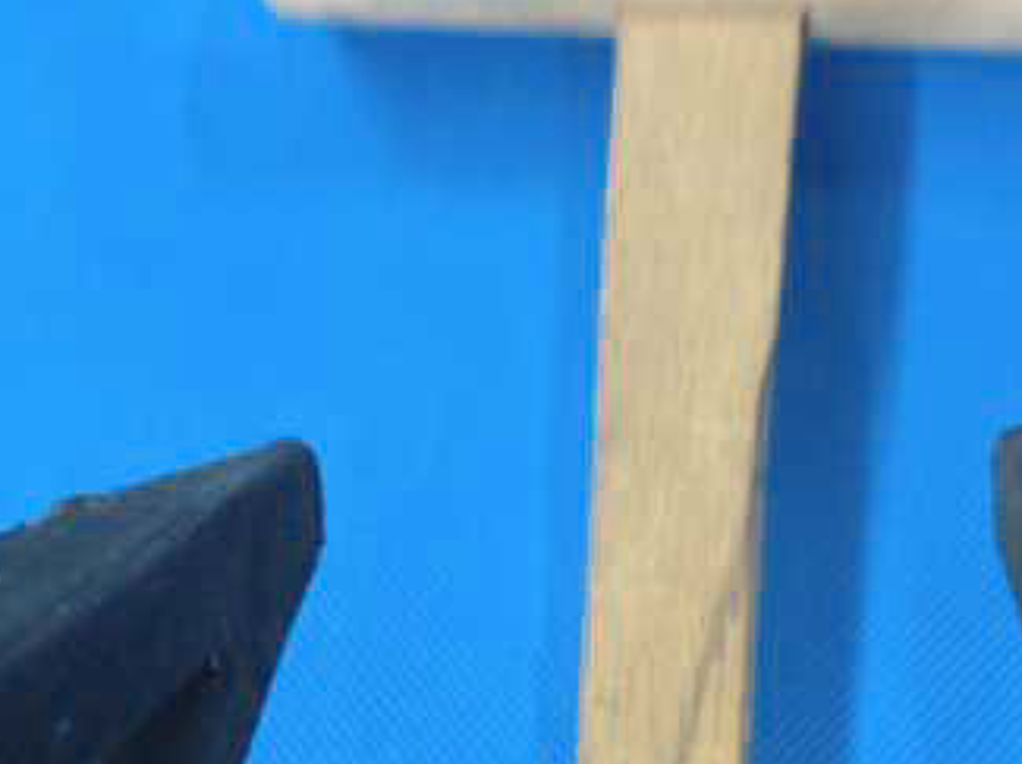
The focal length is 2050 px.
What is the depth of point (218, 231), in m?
0.264
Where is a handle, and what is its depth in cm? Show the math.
Position in the image: (680, 624)
Endpoints: (592, 516), (755, 529)
Size in pixels = sqrt((755 - 592)**2 + (529 - 516)**2) = 164 px
Actual size ~ 1.9 cm
Depth = focal length * actual size / size in pixels = 2050 * 1.9 / 164 = 23.8 cm
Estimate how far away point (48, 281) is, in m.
0.262
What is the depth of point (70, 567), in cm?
11.0
